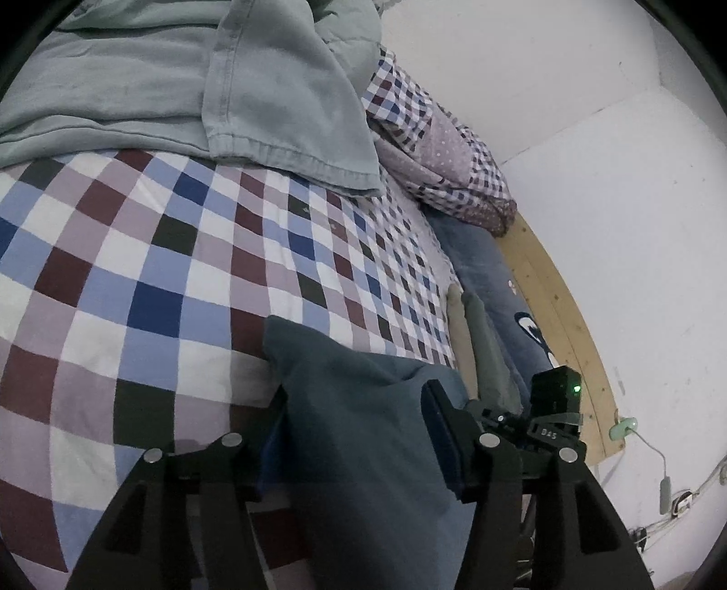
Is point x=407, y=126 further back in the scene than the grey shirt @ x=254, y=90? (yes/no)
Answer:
Yes
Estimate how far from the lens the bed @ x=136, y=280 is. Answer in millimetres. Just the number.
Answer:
95
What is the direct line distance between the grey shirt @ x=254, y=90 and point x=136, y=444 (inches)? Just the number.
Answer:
10.5
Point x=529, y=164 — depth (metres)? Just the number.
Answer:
1.158
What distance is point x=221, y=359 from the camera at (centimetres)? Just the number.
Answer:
11.2
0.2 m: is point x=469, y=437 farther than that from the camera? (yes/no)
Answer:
No
